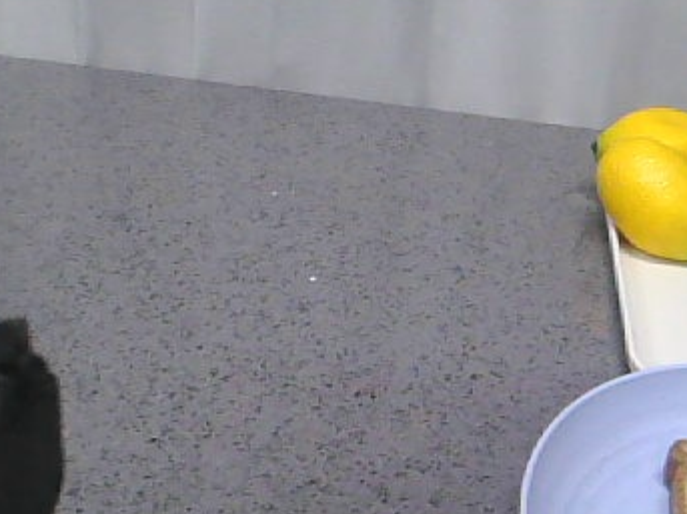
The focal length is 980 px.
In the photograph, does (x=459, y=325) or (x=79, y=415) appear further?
(x=459, y=325)

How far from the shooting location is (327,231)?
0.582 meters

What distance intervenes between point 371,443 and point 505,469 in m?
0.057

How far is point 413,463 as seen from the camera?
41.1 centimetres

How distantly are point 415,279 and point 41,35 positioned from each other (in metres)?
0.406

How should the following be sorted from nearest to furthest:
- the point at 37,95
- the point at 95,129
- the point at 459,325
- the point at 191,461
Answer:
the point at 191,461, the point at 459,325, the point at 95,129, the point at 37,95

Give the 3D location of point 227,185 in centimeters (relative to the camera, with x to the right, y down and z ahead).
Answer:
(-7.3, -4.6, 62.8)

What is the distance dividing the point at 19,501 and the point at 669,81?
696 mm

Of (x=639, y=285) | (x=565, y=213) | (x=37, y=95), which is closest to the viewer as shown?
(x=639, y=285)

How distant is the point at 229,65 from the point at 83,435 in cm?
41.2

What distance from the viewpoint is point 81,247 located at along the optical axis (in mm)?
549

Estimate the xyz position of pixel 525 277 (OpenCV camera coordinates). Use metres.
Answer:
(0.102, 0.011, 0.545)

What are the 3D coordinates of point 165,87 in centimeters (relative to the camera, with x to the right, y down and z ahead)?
(-13.8, -13.3, 77.4)

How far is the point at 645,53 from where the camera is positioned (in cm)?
71.0

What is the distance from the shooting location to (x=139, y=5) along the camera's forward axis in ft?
2.462

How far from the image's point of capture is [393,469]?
0.406 metres

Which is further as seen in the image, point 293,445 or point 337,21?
point 337,21

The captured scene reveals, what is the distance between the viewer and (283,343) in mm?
479

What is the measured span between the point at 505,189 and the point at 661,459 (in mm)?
273

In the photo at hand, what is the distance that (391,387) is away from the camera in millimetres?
454

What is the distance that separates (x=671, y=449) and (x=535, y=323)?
0.125m

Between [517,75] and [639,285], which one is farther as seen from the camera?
[517,75]

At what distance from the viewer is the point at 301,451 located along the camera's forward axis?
0.413 metres
